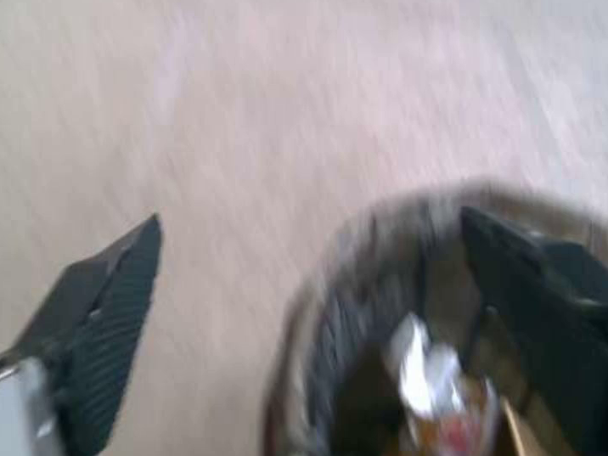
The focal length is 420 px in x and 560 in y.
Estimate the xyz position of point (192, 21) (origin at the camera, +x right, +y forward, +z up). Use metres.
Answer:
(-0.243, 0.876, 0.337)

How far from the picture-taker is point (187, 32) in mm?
850

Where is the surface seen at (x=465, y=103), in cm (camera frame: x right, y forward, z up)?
(33.1, 87.0, 19.3)

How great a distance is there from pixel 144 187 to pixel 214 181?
10.7 cm

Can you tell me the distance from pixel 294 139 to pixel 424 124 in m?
0.263

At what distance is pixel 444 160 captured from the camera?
0.764m

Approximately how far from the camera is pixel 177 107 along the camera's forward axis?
72.5cm

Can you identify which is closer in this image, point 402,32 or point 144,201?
point 144,201

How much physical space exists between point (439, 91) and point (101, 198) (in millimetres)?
673

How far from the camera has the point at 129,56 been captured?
77.9 centimetres

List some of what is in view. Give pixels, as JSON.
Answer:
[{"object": "garbage", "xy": [429, 383]}]

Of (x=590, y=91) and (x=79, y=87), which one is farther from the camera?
(x=590, y=91)

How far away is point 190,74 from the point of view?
781 mm

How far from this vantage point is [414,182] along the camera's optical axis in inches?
28.22

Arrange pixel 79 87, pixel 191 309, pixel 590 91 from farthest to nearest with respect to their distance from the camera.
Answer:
1. pixel 590 91
2. pixel 79 87
3. pixel 191 309

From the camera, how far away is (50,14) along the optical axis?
2.656 ft

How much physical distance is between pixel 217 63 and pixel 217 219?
0.313m

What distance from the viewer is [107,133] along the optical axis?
0.666 m
